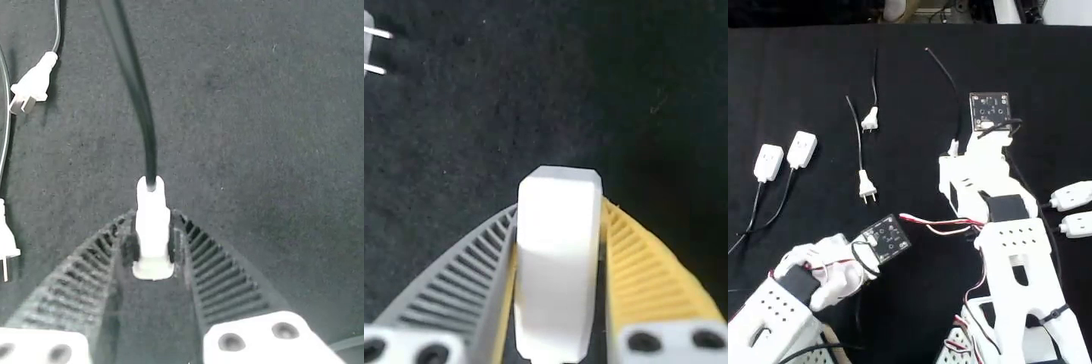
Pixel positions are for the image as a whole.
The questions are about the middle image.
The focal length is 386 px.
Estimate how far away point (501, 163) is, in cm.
13.9
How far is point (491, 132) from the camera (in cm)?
13.9
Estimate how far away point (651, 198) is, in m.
0.129
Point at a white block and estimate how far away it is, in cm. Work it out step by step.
Pixel: (558, 270)
Endpoints: (517, 262), (597, 268)
Size in pixels = √((597 - 517)² + (268 - 262)²) = 80 px
Physical size ≈ 2.2 cm
Depth = focal length × physical size / size in pixels = 386 × 2.2 / 80 = 10.6 cm
